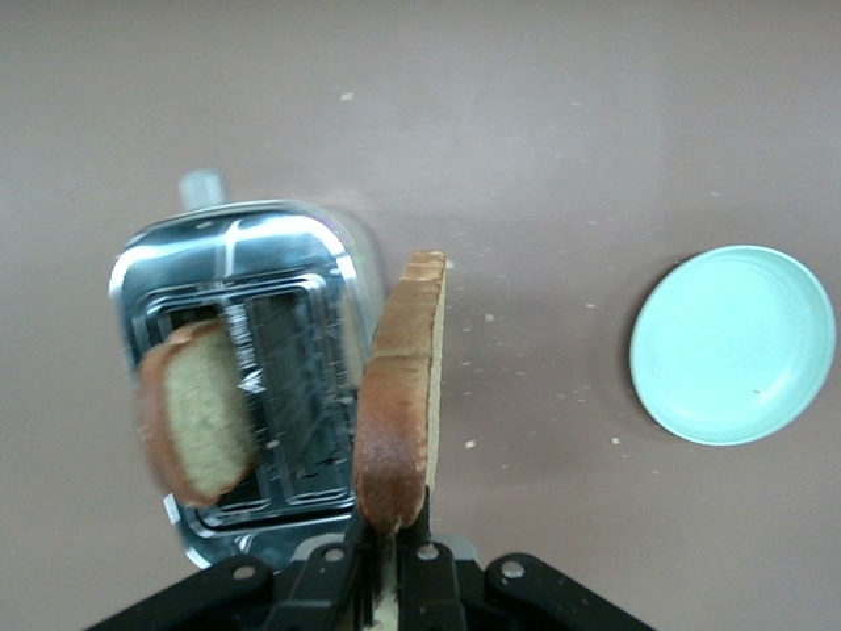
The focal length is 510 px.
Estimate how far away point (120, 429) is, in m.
0.509
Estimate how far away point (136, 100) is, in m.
0.453
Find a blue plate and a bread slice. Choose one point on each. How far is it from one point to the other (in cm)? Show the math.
Blue plate: pixel (733, 334), depth ≈ 50.2 cm
Bread slice: pixel (200, 443), depth ≈ 29.9 cm
Gap in the image plane ≈ 44.3 cm
Depth gap = 50.2 - 29.9 = 20.3 cm
Total distance = √(gap in the image plane² + depth gap²) = √(44.3² + 20.3²) = 48.7 cm
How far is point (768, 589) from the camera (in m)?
0.565
